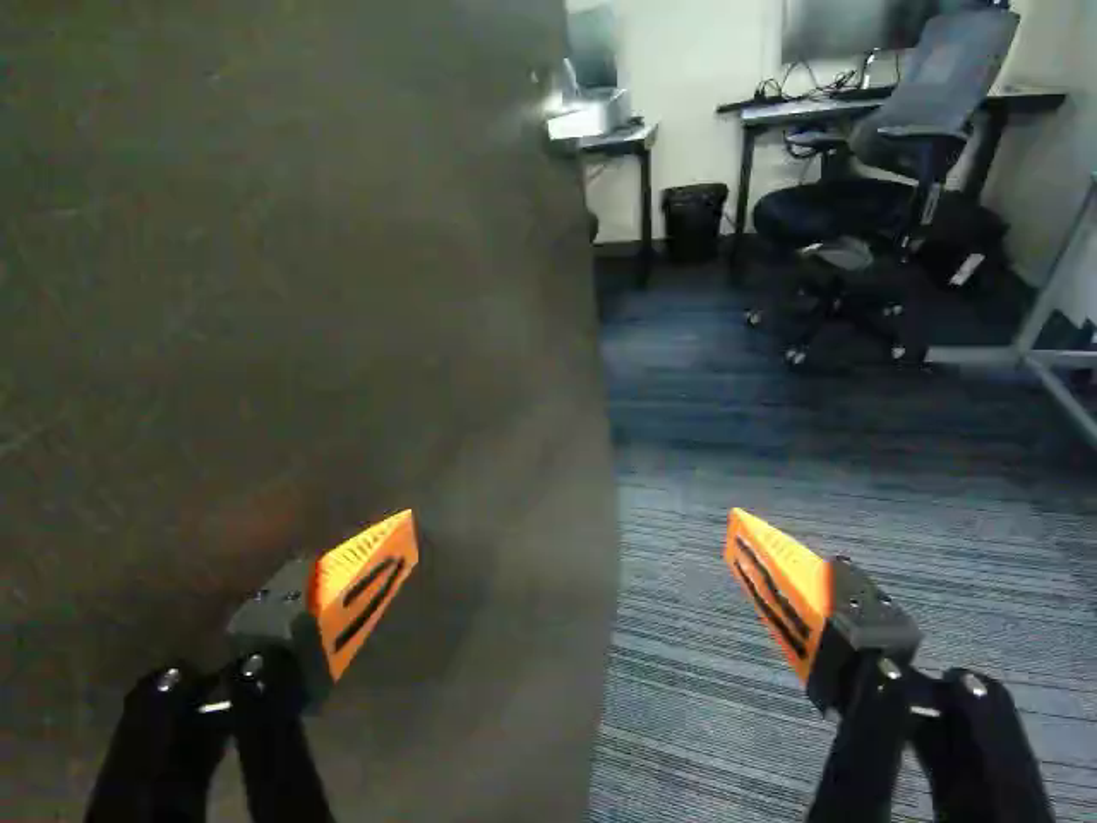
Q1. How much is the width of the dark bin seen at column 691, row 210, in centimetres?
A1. ~31.6 cm.

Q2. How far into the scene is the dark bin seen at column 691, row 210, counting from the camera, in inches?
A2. ~94.5 in.

